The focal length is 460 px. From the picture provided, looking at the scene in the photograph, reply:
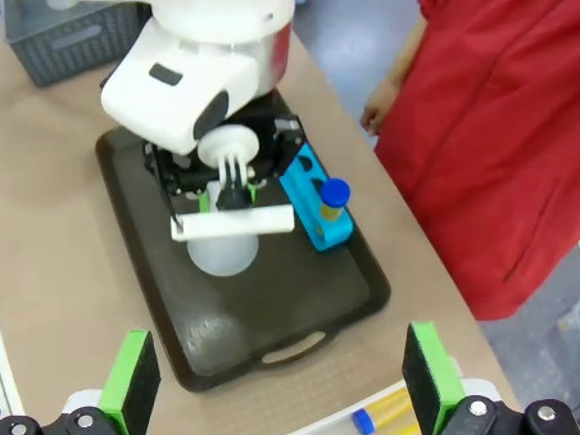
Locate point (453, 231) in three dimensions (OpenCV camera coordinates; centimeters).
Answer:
(22.7, 2.0, 62.1)

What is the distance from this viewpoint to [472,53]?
488mm

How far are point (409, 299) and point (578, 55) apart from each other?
369mm

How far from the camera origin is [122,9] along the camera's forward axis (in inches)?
25.05

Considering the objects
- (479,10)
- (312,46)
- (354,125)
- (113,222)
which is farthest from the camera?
(312,46)

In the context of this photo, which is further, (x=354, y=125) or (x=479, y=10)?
(x=354, y=125)

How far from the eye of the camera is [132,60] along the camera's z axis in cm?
25.7

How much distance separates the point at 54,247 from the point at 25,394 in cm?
20.8

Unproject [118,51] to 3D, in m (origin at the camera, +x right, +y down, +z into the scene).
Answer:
(-0.287, -0.277, 0.714)

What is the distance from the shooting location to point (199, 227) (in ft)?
0.951

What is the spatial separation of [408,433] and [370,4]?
6.980 ft

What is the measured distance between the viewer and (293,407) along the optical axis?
0.535 meters

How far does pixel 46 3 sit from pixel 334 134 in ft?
2.063

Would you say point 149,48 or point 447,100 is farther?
point 447,100

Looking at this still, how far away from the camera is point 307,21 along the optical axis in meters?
2.060

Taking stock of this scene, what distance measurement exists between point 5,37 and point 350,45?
1692mm

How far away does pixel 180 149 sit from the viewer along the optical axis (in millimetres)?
257

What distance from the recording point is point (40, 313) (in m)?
0.553

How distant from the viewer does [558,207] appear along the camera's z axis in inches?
19.10

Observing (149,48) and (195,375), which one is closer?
(149,48)

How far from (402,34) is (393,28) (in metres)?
0.051

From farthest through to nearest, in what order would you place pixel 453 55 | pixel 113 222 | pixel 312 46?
pixel 312 46 → pixel 113 222 → pixel 453 55

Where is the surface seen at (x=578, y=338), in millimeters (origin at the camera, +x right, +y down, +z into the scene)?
(1101, 465, 1508)
